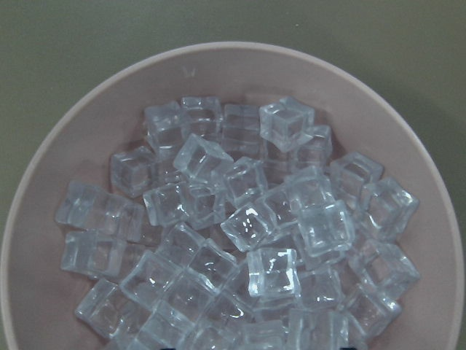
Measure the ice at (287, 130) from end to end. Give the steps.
Real size ≈ 3.1 cm
Edge pixels: (287, 97), (287, 151)
Size in the image = 151 − 97 = 54 px
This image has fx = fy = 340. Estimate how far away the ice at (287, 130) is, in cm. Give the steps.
Distance = focal length × real size / size in the image = 340 × 3.1 / 54 = 19.5 cm
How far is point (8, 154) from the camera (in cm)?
24.2
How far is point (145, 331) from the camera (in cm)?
17.9
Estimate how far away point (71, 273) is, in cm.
17.7
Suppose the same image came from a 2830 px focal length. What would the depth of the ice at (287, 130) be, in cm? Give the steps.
Distance = focal length × real size / size in the image = 2830 × 3.1 / 54 = 162.5 cm
